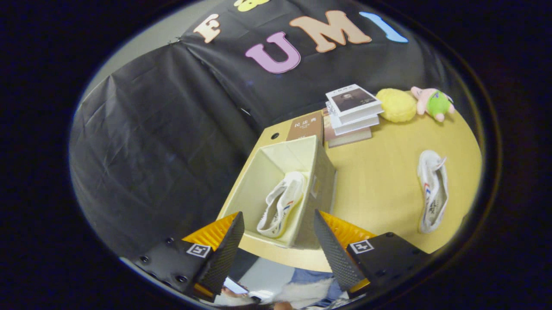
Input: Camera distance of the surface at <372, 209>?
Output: 26.9 cm
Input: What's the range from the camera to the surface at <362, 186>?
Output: 33.1 cm
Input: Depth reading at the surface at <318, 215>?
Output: 13.2 cm
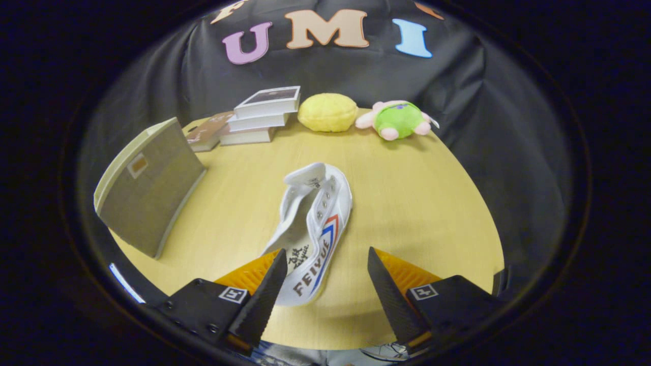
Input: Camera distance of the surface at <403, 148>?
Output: 39.0 cm
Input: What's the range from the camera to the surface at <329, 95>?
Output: 39.1 cm
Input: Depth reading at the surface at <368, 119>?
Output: 40.8 cm
